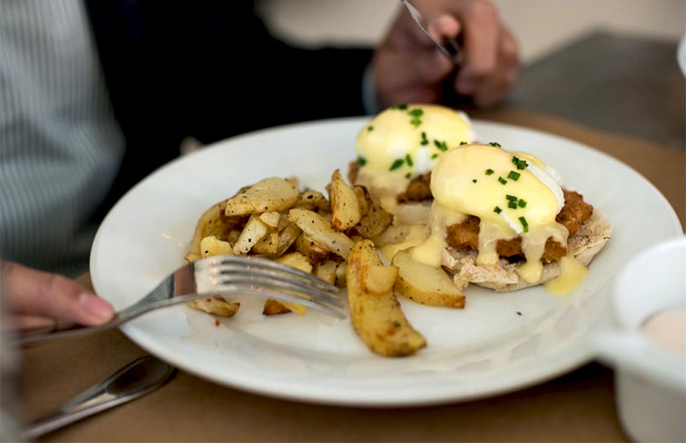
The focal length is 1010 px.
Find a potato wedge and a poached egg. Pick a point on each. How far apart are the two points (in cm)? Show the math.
Potato wedge: at (377, 307), depth ≈ 44.3 cm
Poached egg: at (494, 203), depth ≈ 47.1 cm
Gap in the image plane ≈ 7.2 cm
Depth gap = 47.1 - 44.3 = 2.8 cm
Total distance = √(gap in the image plane² + depth gap²) = √(7.2² + 2.8²) = 7.7 cm
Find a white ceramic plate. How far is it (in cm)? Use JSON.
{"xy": [328, 342], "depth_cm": 44.4}
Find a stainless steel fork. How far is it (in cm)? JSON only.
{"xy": [210, 286], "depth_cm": 42.2}
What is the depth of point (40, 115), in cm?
61.1
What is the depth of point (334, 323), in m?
0.46
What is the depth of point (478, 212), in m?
0.47
